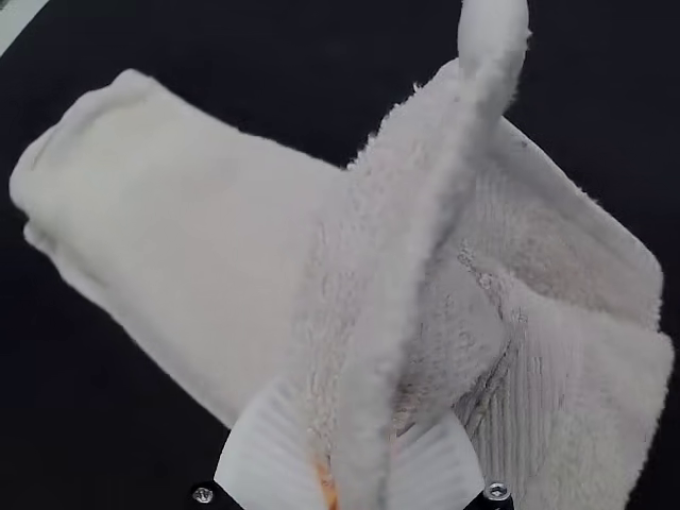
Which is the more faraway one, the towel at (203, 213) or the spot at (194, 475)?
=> the towel at (203, 213)
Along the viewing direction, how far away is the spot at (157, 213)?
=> 253 mm
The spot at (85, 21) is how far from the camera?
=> 408 mm
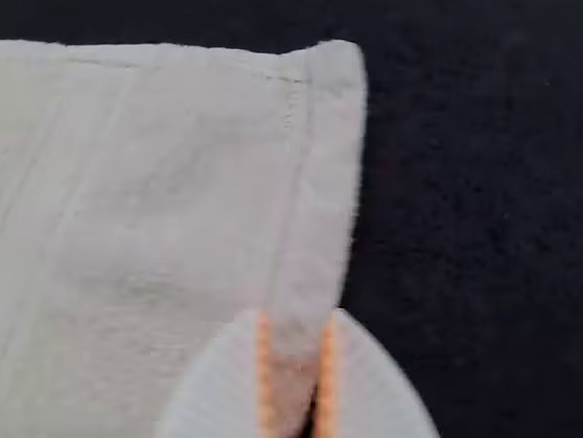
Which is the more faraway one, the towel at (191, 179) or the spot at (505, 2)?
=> the spot at (505, 2)
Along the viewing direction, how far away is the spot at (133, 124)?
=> 154 mm
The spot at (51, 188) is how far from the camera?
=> 147 mm
